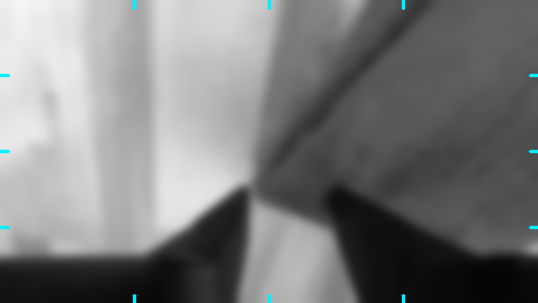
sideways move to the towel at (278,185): left: 6 mm
